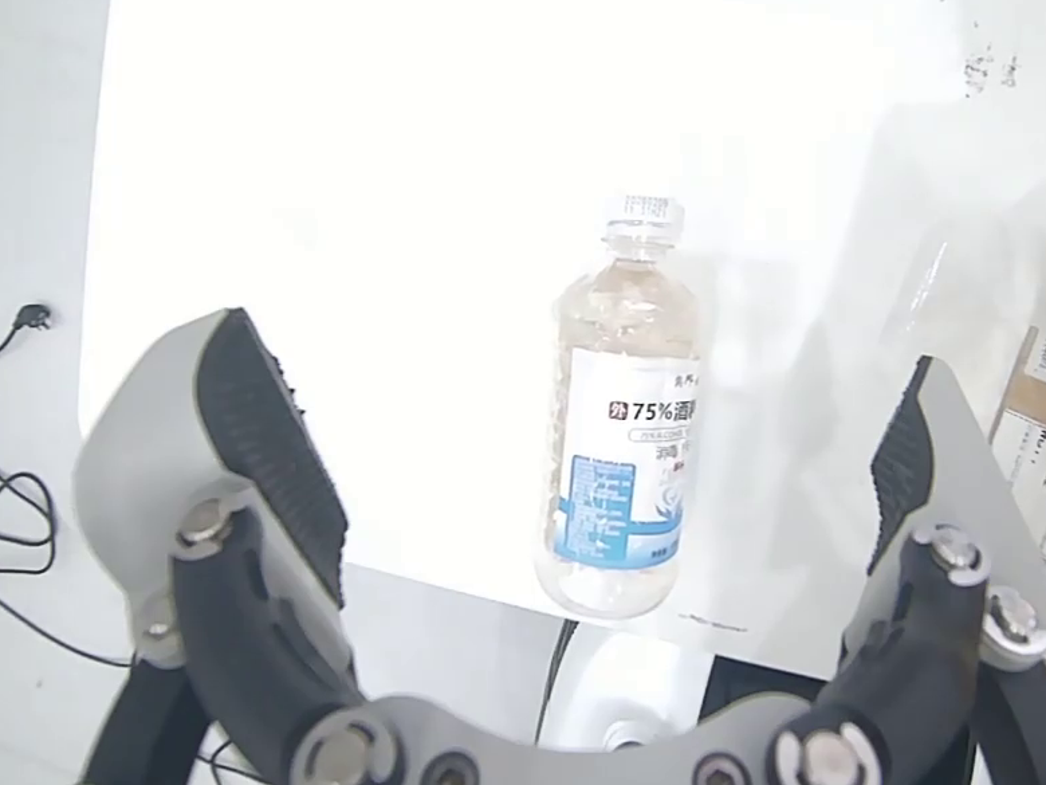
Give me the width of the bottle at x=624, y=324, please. I'd say 58mm.
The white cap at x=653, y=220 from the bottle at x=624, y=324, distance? I'd say 44mm.
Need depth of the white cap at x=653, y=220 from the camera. That's 261mm.
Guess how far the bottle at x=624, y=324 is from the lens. It's roughly 257mm from the lens.
